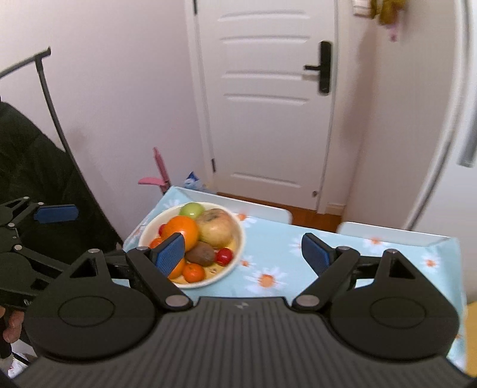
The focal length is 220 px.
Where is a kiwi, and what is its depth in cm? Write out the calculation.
Location: (202, 253)
Edge pixels: (190, 250), (214, 257)
Span in pixels = √((214 − 190)² + (257 − 250)²) = 25 px
Actual span ≈ 4.0 cm
Depth = focal length × actual span ÷ span in pixels = 220 × 4.0 ÷ 25 = 35.2 cm
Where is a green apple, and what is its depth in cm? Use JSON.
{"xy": [193, 209], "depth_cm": 42.3}
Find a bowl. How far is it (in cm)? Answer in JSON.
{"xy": [148, 237], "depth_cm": 40.3}
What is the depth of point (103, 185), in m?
0.79
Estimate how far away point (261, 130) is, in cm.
130.6
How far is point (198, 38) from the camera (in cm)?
107.6
